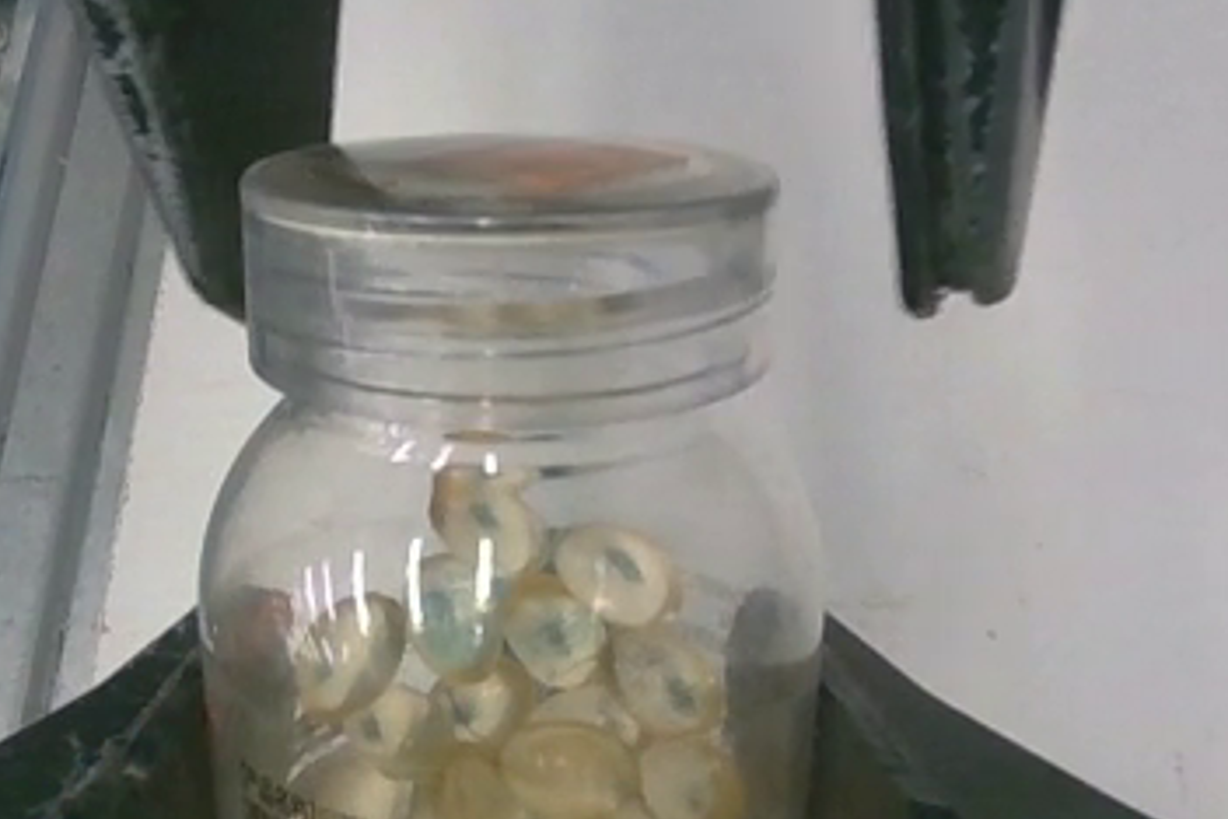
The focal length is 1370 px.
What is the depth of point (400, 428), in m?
0.090
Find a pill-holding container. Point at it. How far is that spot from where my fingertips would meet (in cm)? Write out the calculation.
Where the fingertips would meet: pixel (517, 616), depth ~ 14.9 cm
Pill-holding container: pixel (512, 575), depth ~ 9.1 cm
Ahead = object depth - fingertip depth = 9.1 - 14.9 = -5.8 cm
Right of the fingertips ~ 0.0 cm
Down from the fingertips ~ -1.0 cm
Total distance = sqrt(ahead**2 + right**2 + down**2) = sqrt((-5.8)**2 + 0.0**2 + (-1.0)**2) = 5.9 cm
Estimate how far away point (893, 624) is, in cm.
33.3
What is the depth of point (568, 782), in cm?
9.4
